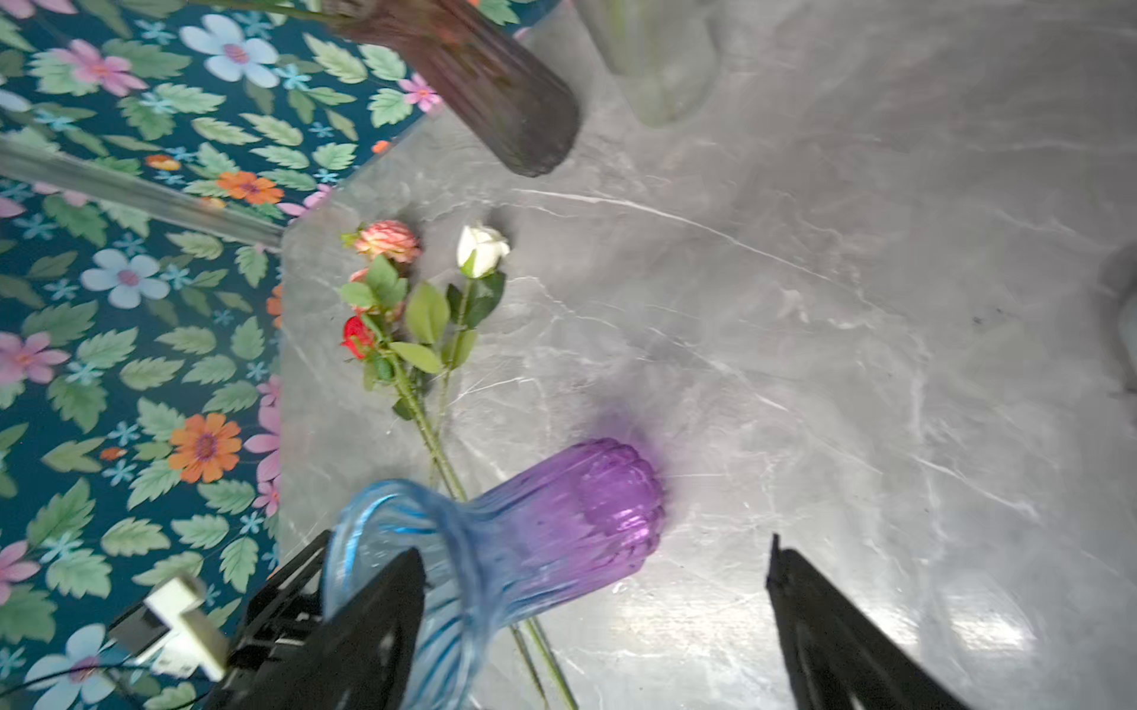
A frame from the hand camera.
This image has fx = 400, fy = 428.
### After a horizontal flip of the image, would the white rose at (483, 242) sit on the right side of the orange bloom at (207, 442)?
No.

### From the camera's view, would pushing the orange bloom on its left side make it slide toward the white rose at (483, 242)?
Yes.

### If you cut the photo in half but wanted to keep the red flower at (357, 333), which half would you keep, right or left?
Left.

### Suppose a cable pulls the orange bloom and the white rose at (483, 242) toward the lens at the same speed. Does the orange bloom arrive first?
No.

